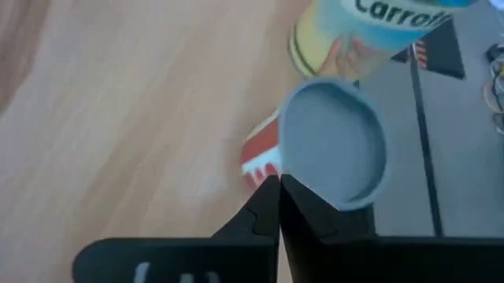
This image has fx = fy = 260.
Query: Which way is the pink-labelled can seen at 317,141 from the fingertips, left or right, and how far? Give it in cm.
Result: right by 2.0 cm
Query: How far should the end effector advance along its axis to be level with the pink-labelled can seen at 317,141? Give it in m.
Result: 0.024 m
